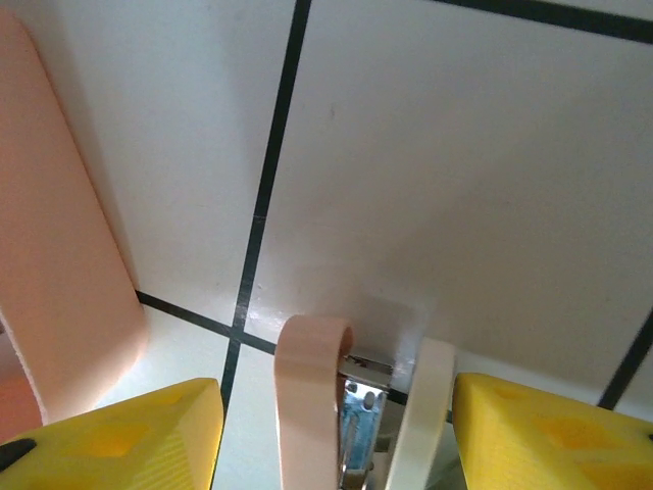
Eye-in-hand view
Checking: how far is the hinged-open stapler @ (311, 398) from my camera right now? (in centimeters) approx. 9.4 cm
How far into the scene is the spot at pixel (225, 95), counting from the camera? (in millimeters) approx. 106 mm
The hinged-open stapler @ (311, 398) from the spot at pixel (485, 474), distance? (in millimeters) approx. 39 mm
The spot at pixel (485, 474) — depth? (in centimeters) approx. 7.4 cm
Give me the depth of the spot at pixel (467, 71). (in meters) approx. 0.090 m
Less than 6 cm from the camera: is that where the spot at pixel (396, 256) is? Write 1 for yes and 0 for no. 0
